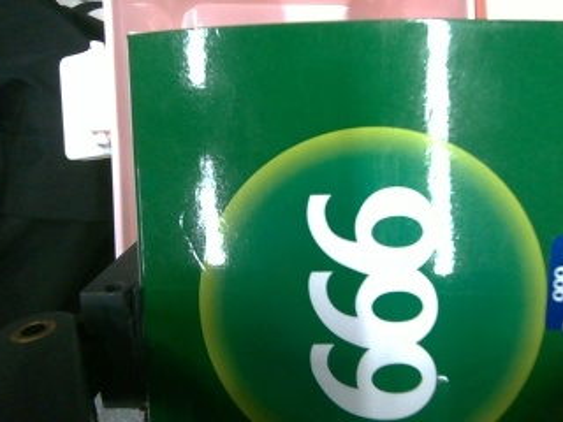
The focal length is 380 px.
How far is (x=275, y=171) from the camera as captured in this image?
0.209ft

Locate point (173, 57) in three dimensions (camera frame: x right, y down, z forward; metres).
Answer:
(-0.018, -0.025, 0.064)

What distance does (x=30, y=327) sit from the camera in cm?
7.0

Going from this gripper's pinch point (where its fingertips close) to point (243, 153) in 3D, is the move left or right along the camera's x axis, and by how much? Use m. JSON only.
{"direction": "left", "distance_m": 0.025}

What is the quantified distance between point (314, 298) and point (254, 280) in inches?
0.42

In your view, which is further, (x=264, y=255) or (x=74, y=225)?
(x=74, y=225)

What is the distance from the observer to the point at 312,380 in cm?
6.7

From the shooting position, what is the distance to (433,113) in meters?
0.059

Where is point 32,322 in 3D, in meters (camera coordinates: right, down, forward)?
(-0.043, 0.020, 0.071)

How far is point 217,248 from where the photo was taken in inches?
2.62

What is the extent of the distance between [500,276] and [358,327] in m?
0.026

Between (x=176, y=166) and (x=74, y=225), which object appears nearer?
(x=176, y=166)

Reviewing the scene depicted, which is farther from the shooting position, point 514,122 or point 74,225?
point 74,225

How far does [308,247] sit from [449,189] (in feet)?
0.083

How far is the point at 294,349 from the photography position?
0.066 m

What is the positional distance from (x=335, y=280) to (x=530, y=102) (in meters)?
0.043

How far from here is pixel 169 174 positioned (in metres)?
0.067

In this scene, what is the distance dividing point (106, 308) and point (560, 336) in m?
0.080

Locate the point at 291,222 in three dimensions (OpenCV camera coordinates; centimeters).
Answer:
(0.2, 0.2, 6.4)

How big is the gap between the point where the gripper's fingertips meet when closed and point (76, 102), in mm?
136

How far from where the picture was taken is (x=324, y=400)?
67mm

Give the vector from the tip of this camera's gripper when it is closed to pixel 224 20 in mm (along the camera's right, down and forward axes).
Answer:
(-61, -150, 179)

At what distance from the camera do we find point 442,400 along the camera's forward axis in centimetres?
6.4

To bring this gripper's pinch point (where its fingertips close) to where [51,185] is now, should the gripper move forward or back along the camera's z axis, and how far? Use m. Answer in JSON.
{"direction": "forward", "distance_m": 0.167}
